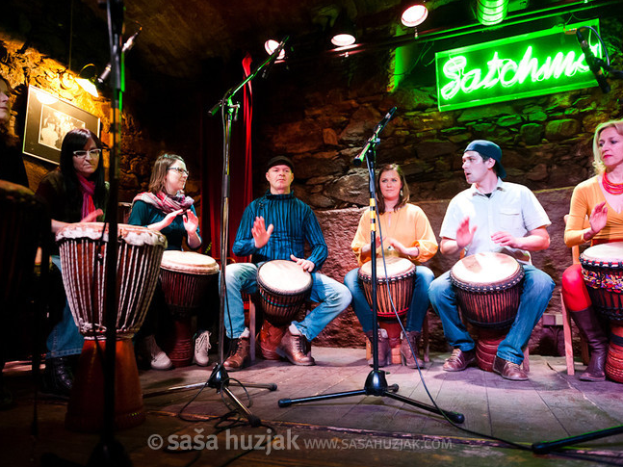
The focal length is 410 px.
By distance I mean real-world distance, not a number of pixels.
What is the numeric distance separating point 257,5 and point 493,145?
281cm

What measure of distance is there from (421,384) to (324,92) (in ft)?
11.5

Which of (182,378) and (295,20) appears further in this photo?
(295,20)

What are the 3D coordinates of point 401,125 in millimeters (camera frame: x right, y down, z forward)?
(967, -1169, 4504)

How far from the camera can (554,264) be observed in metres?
3.70

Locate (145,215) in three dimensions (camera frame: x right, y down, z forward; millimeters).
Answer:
(-1417, -156, 3476)

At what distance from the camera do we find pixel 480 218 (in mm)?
3284

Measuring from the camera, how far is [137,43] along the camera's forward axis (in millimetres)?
4662

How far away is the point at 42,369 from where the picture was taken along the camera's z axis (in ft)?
9.24

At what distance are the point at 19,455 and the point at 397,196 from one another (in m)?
3.17

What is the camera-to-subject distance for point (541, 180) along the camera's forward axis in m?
3.96

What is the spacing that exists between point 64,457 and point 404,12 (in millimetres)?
4301

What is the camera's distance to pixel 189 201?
370cm

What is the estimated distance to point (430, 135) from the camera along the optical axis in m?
4.38

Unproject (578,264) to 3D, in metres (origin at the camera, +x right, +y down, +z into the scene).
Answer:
(1.82, 0.21, 2.88)

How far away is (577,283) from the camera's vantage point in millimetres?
2751

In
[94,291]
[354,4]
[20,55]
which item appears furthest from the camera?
[354,4]

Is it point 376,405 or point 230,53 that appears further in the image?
point 230,53

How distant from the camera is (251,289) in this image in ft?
11.5

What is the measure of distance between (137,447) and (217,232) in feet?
10.8

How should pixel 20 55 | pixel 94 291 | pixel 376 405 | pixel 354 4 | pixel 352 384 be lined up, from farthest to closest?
pixel 354 4, pixel 20 55, pixel 352 384, pixel 376 405, pixel 94 291

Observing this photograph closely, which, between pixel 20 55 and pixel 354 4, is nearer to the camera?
pixel 20 55

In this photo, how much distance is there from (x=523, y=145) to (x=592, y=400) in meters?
2.64
